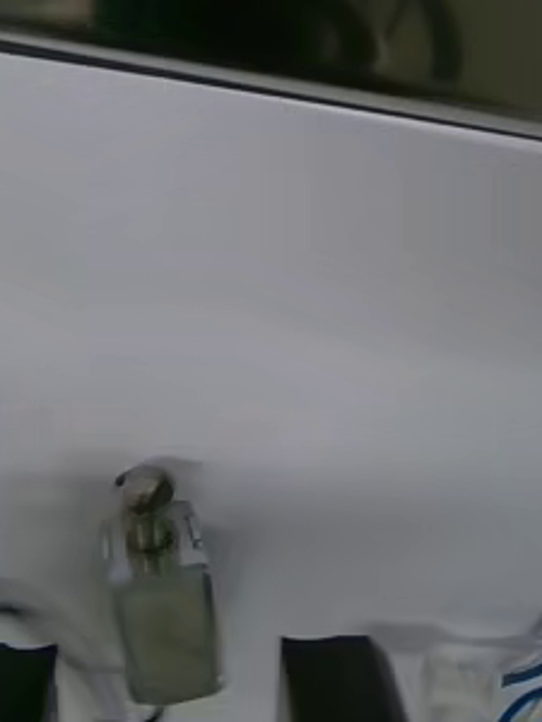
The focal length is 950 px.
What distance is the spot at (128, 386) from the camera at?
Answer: 0.103 m
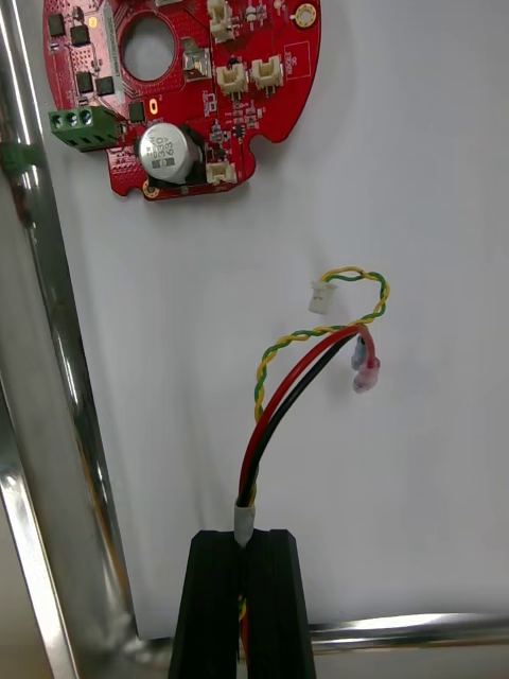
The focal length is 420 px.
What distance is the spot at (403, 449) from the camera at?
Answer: 0.168 m
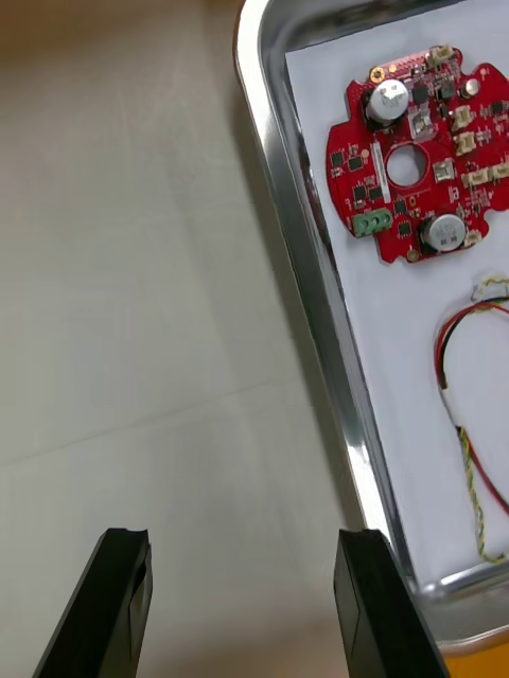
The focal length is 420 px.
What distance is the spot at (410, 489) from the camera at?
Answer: 0.227 m
